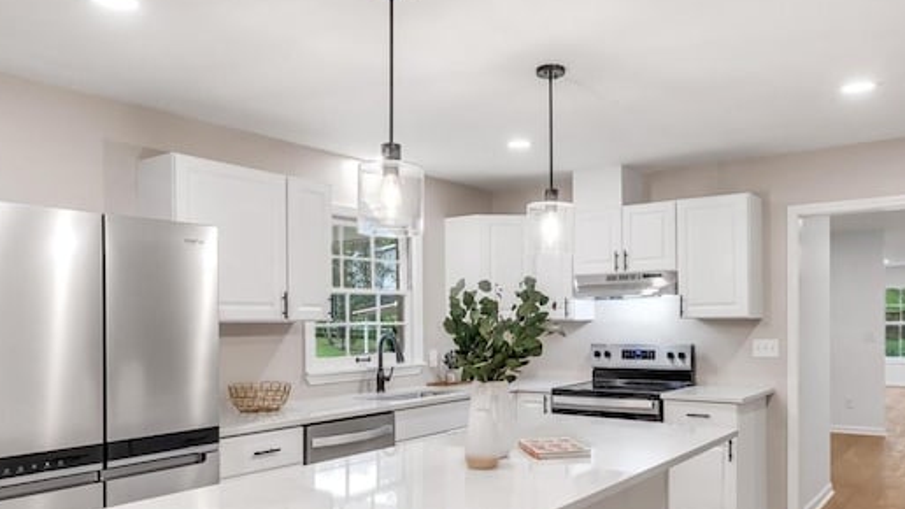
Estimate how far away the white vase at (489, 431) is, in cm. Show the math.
Endpoints: (489, 381), (489, 469)
Actual size: about 27.5 cm
Apparent size = 469 - 381 = 88 px
Focal length: about 720 px
Distance from the camera = focal length * actual size / apparent size = 720 * 27.5 / 88 = 225.0 cm
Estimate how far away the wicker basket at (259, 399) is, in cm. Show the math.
Endpoints: (228, 398), (290, 395)
Actual size: about 30.6 cm
Apparent size = sqrt((290 - 228)^2 + (398 - 395)^2) = 62 px
Distance from the camera = focal length * actual size / apparent size = 720 * 30.6 / 62 = 355.4 cm
